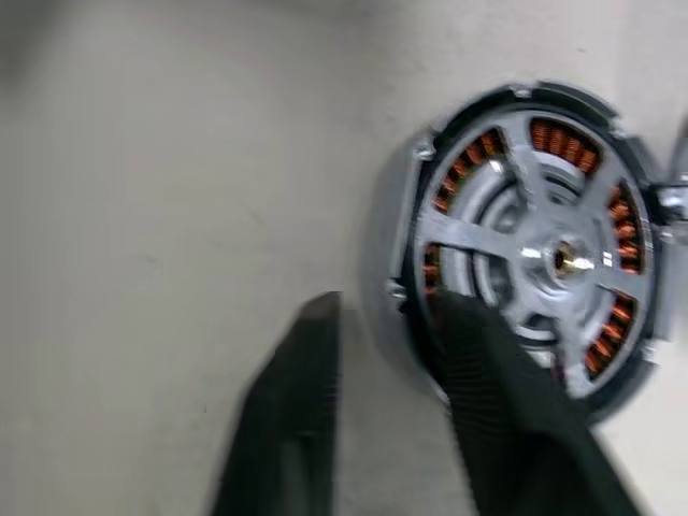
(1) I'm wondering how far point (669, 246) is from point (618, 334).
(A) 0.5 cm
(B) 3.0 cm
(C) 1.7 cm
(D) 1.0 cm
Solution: (B)
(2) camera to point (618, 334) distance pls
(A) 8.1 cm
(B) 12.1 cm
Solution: (B)
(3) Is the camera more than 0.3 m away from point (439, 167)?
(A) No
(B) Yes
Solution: (A)
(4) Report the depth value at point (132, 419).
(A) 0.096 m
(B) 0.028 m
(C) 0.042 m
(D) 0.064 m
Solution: (A)
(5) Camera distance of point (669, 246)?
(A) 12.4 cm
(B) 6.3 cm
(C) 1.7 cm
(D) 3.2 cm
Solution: (A)
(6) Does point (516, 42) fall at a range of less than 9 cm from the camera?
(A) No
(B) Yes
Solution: (A)
